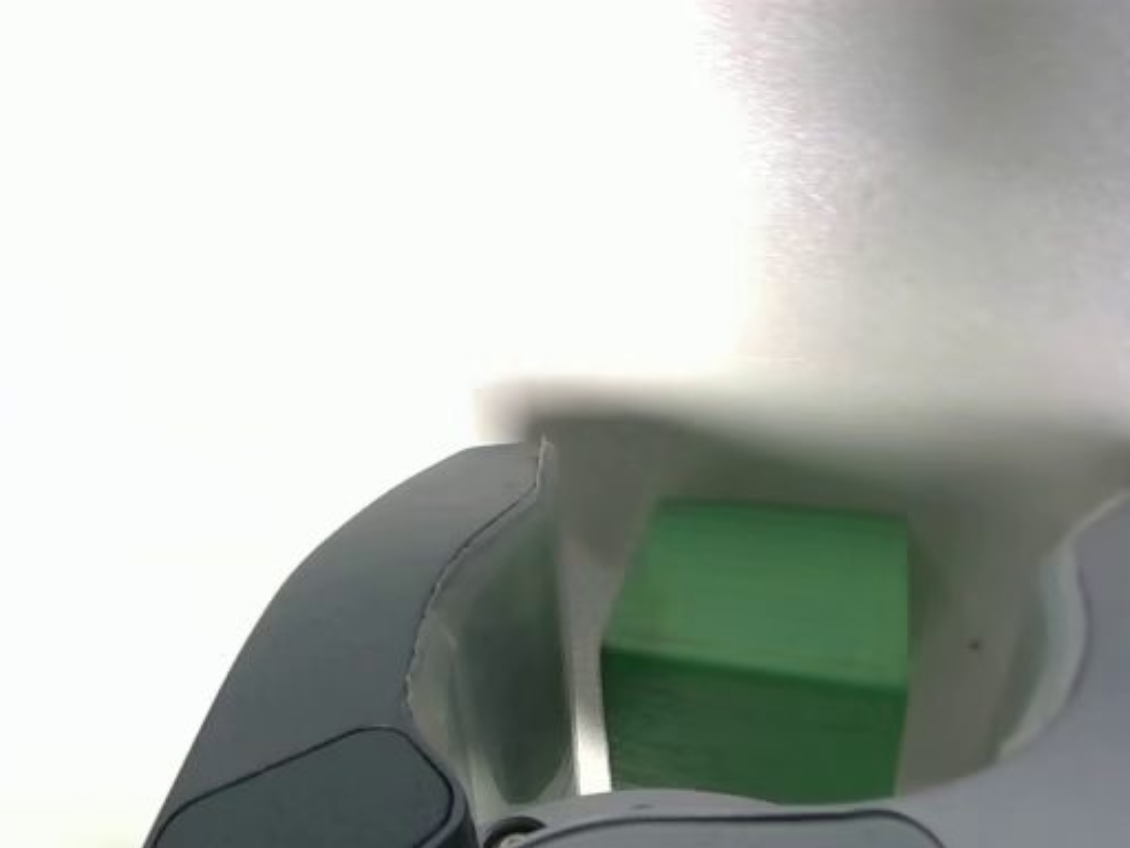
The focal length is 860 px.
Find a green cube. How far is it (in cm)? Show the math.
Position in the image: (758, 650)
Endpoints: (606, 639), (909, 665)
Size in the image = √((909 - 606)² + (665 - 639)²) = 304 px
Physical size ≈ 3.8 cm
Distance from the camera = focal length × physical size / size in the image = 860 × 3.8 / 304 = 10.8 cm
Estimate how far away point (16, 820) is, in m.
0.316
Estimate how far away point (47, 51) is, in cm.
13.3
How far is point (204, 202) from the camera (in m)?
0.140
